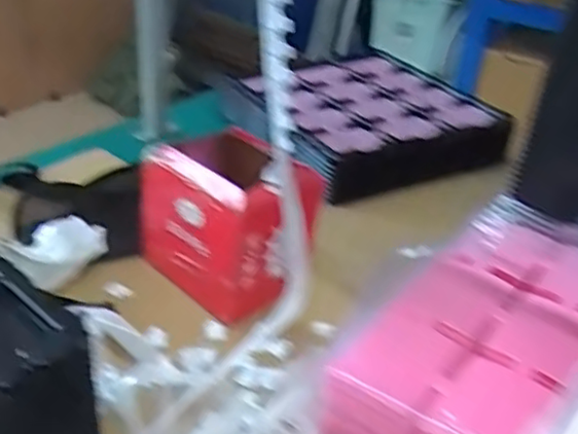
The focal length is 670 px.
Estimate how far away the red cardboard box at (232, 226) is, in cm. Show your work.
Opposite edges: (155, 149), (310, 242)
True size ≈ 19.9 cm
Size in pixels = √((310 - 155)² + (242 - 149)²) = 181 px
Depth = focal length · true size / size in pixels = 670 · 19.9 / 181 = 73.7 cm
